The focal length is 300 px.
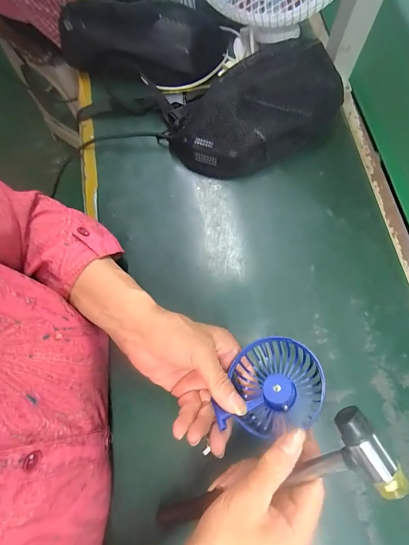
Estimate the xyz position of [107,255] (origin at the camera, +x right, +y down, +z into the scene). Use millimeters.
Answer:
(-102, -21, 336)

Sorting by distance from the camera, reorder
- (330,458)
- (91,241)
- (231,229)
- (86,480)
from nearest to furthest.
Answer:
(330,458), (86,480), (91,241), (231,229)

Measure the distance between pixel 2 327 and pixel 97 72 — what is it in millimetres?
429

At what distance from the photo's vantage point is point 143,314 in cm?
28.6

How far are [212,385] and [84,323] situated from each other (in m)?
0.149

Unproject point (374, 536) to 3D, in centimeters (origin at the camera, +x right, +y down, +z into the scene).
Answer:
(17.7, 26.9, 30.5)

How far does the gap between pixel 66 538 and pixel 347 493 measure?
26.8cm

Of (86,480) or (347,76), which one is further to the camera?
(347,76)

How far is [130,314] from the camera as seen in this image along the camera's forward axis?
29.2 centimetres

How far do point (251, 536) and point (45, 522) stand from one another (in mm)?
157

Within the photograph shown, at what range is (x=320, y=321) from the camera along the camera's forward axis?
362mm

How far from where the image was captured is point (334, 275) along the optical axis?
374 millimetres

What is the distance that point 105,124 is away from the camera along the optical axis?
0.472 metres

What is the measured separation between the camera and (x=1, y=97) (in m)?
1.117

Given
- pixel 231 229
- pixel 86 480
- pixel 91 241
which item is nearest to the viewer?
pixel 86 480

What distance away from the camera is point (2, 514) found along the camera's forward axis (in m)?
0.227

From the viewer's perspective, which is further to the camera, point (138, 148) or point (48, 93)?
point (48, 93)

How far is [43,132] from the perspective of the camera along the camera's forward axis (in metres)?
1.233

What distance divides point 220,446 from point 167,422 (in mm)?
110

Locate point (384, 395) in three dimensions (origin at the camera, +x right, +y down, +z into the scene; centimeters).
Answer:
(21.4, 14.2, 33.7)

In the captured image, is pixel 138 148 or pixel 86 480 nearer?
pixel 86 480

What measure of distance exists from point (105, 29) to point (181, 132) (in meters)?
0.217

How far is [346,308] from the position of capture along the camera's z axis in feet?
1.168
